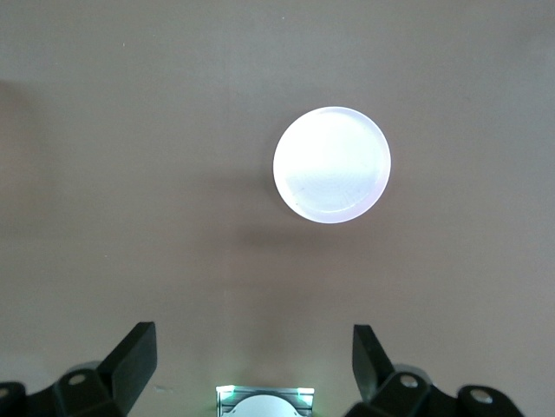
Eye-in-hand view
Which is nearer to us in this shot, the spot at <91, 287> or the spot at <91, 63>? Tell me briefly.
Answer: I'd say the spot at <91, 63>.
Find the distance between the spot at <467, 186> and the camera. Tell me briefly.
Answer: Its depth is about 21.9 in.
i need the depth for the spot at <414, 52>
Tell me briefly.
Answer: I'd estimate 19.7 in.
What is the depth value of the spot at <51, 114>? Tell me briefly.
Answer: Close to 20.7 in.
